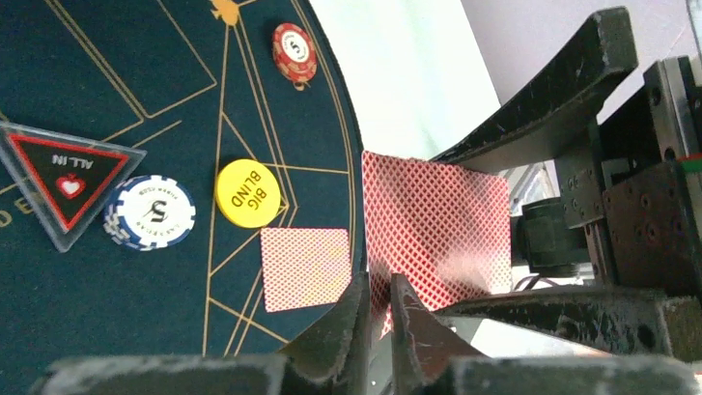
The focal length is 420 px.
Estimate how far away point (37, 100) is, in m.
0.221
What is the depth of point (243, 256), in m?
0.298
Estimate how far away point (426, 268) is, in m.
0.175
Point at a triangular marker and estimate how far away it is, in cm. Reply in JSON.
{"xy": [66, 169], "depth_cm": 21.8}
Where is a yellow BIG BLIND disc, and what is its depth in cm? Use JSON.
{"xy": [248, 193], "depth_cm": 30.2}
